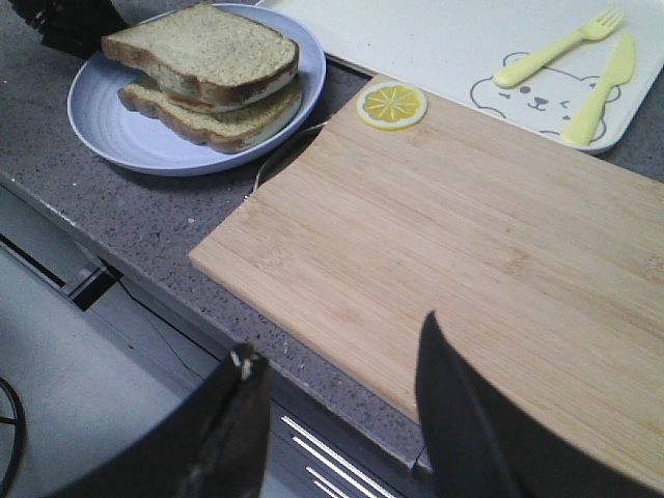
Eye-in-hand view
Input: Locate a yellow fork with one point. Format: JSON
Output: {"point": [560, 48]}
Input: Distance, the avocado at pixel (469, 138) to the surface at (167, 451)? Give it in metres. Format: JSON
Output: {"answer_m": null}
